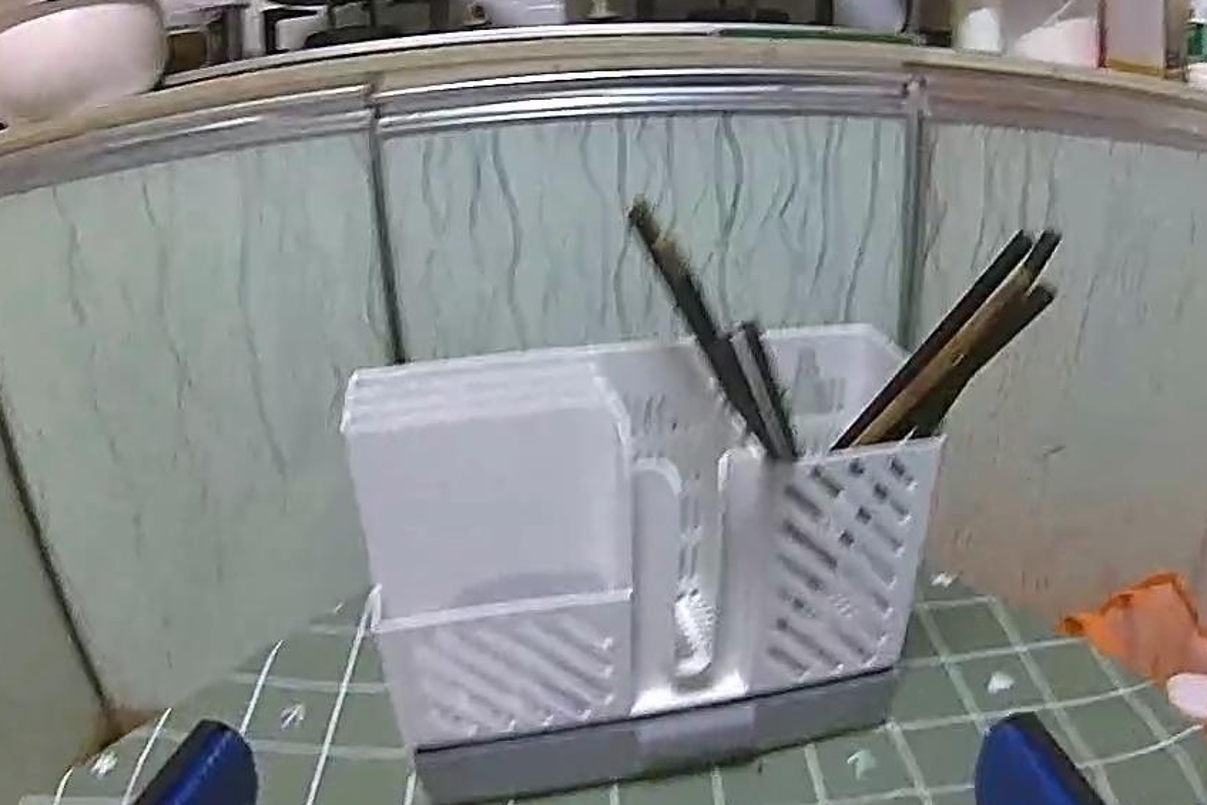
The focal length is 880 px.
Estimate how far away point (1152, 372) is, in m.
0.760
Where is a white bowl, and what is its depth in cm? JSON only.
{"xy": [91, 50], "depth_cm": 60.9}
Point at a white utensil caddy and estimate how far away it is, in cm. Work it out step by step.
Position in the image: (606, 590)
Opposite edges: (375, 591), (926, 524)
Size in pixels = √((926 − 375)² + (591 − 524)²) = 555 px
Physical size ≈ 23.8 cm
Depth = focal length × physical size / size in pixels = 880 × 23.8 / 555 = 37.7 cm
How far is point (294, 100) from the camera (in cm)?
64.1
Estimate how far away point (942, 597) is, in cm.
52.3
